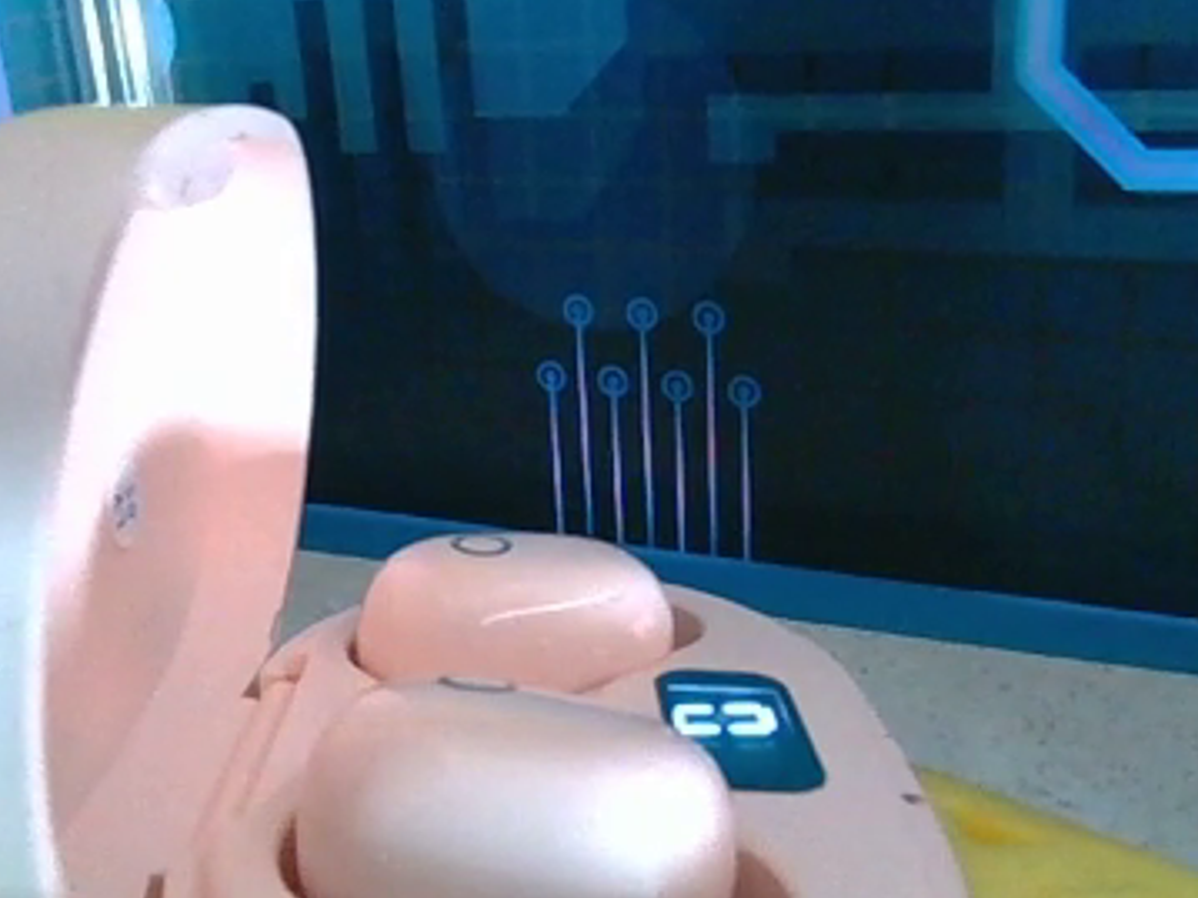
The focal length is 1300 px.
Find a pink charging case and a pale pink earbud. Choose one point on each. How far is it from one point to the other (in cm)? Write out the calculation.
Pink charging case: at (48, 355), depth ~ 4.8 cm
Pale pink earbud: at (552, 829), depth ~ 5.7 cm
Difference in the image plane ~ 2.8 cm
Depth difference = 5.7 - 4.8 = 0.9 cm
Straight-line distance = sqrt(difference in the image plane**2 + depth difference**2) = sqrt(2.8**2 + 0.9**2) = 2.9 cm
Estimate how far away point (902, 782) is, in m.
0.068
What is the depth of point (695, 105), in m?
0.637
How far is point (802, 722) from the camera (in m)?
0.074
